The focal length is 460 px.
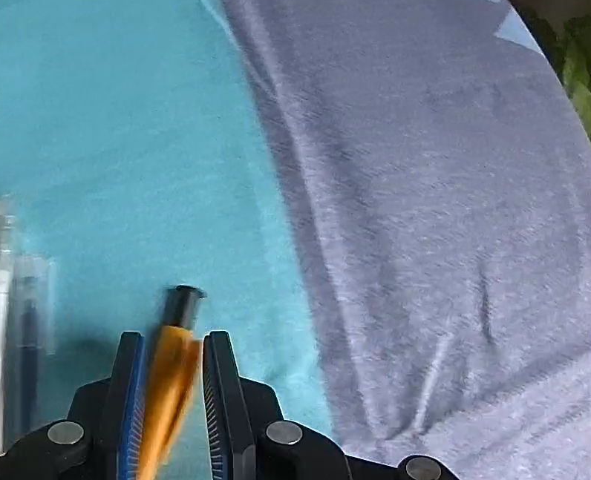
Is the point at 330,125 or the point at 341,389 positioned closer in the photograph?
the point at 341,389

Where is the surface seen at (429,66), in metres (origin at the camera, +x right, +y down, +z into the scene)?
(0.060, -0.071, 0.179)

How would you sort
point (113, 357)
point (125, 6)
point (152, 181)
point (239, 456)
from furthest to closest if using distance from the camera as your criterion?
1. point (125, 6)
2. point (152, 181)
3. point (113, 357)
4. point (239, 456)

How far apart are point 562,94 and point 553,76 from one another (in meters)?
0.011

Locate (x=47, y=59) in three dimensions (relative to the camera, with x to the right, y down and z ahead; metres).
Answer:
(-0.103, -0.079, 0.165)

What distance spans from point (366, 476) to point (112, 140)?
13.8 cm

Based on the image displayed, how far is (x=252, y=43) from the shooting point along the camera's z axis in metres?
0.175

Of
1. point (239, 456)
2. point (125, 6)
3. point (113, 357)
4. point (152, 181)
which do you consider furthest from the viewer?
point (125, 6)

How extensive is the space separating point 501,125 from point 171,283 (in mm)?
144

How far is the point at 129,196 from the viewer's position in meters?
0.148

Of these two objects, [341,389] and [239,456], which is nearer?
[239,456]

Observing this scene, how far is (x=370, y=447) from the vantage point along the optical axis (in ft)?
0.418

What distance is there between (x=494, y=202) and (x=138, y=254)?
129mm

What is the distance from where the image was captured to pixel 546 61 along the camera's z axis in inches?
7.52

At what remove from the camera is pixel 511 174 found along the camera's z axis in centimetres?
16.5

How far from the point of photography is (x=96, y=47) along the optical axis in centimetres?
16.9

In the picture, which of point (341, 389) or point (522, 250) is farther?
point (522, 250)

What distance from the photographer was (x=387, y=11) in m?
0.188

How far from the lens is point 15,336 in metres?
0.125

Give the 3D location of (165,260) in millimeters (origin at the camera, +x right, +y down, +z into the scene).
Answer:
(-41, 7, 142)

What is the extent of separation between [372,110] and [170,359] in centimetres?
11.4

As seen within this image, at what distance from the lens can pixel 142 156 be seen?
15.4 cm

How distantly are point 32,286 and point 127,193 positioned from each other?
0.046 meters
